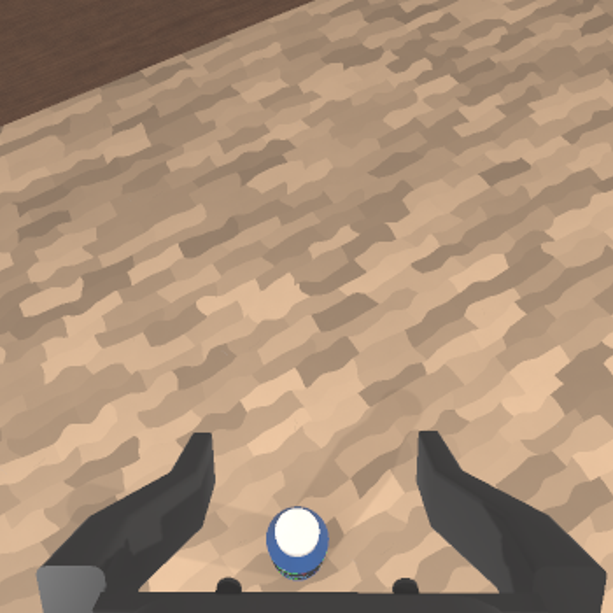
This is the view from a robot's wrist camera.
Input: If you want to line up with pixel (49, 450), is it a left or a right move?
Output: Pretty sure it's left.
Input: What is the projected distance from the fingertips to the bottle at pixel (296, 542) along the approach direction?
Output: About 16.6 cm, forward only.
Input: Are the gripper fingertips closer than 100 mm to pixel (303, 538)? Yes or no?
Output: no
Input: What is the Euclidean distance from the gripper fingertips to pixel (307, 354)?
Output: I'd put it at 40.0 cm.
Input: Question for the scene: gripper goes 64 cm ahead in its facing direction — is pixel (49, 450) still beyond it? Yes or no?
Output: no
